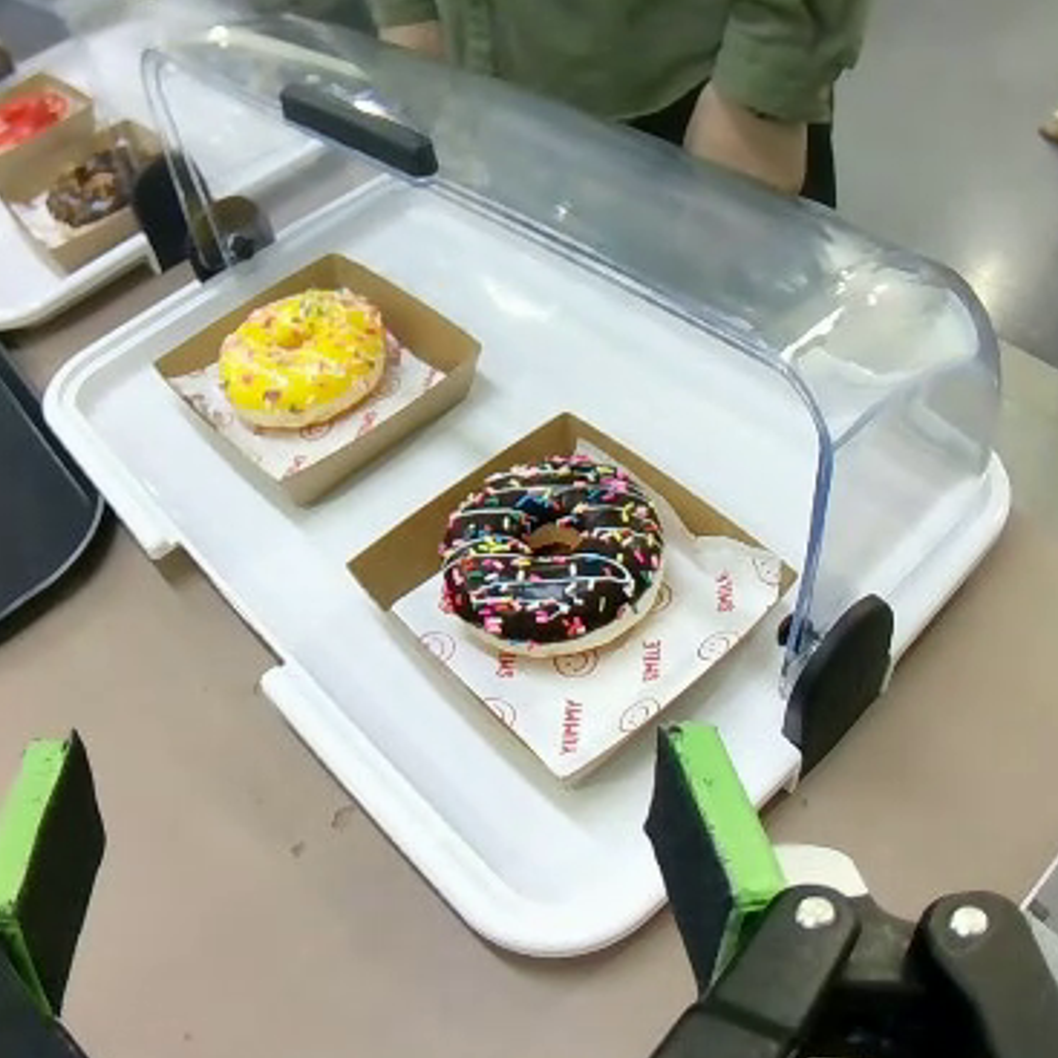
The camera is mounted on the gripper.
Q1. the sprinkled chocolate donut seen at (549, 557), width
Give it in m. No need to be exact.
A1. Approximately 0.09 meters.

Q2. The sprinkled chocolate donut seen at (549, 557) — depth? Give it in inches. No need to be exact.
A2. Approximately 16 inches.

